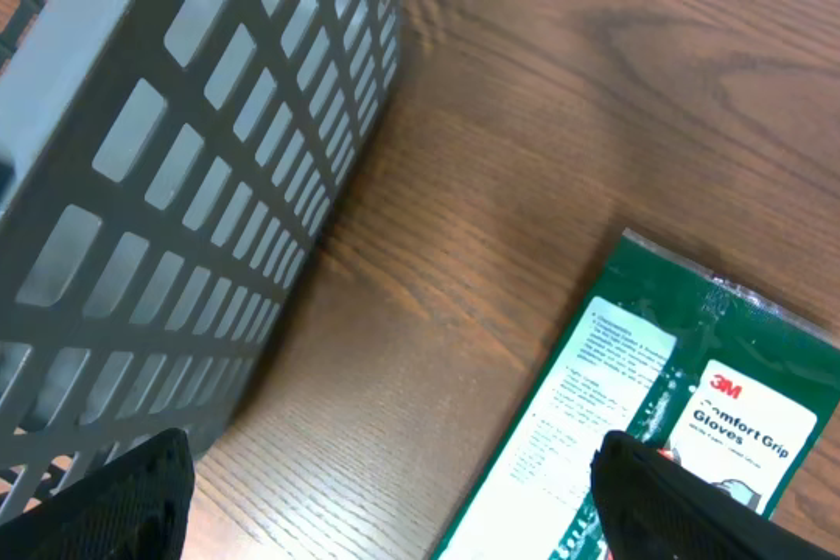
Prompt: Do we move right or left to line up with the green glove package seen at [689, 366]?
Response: right

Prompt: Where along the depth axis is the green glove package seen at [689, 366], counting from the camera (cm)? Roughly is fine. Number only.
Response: 28

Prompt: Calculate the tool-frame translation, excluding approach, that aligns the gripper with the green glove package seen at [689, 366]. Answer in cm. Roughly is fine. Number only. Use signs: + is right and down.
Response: 17, 9

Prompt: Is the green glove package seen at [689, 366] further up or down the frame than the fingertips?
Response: up

